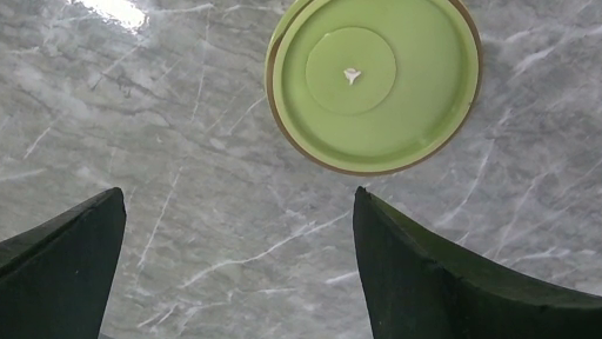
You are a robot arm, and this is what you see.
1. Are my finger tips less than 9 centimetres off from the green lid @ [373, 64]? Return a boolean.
False
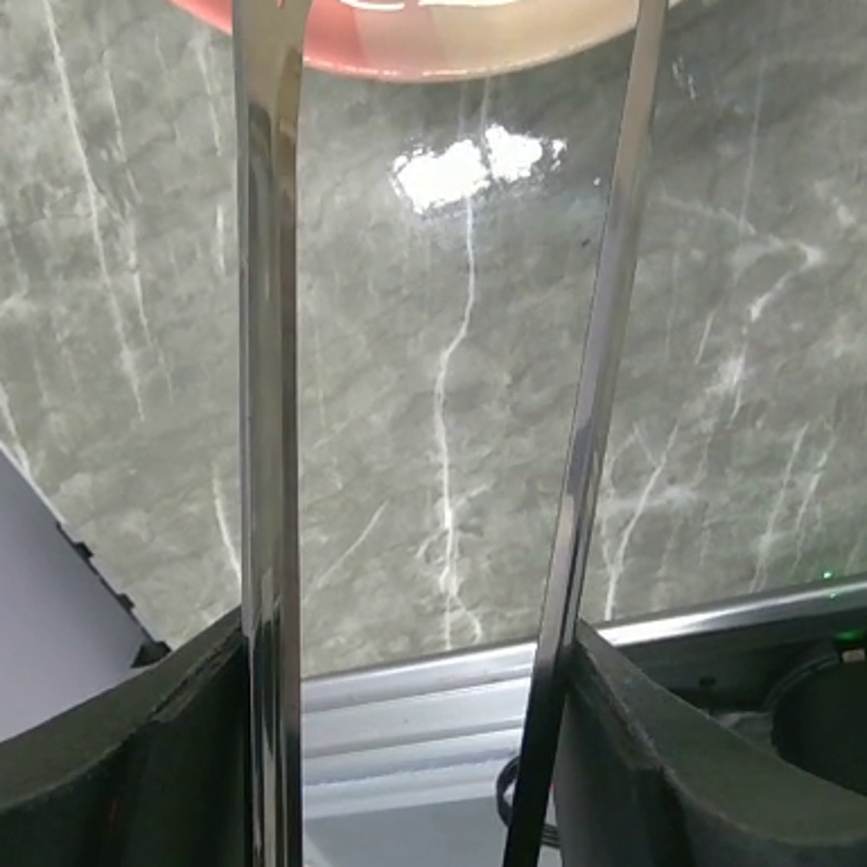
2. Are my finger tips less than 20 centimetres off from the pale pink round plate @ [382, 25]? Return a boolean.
True
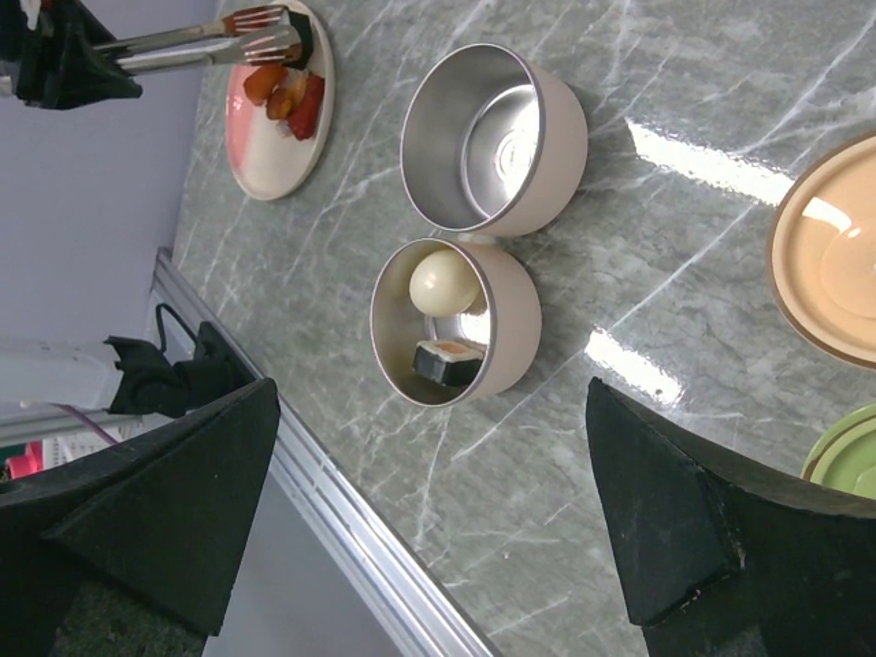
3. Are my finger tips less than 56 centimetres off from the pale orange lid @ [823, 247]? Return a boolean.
True
